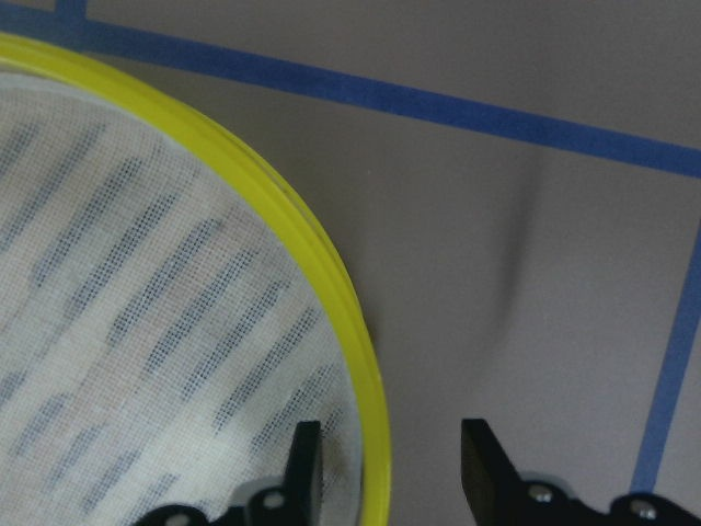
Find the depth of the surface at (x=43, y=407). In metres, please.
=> 0.164 m.
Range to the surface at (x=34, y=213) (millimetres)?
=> 156 mm.
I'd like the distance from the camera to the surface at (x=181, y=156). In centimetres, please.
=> 15.2 cm.
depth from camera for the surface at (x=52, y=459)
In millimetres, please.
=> 165 mm.
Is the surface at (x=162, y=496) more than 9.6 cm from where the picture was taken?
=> Yes.
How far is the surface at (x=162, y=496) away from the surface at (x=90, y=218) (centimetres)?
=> 9.4 cm.
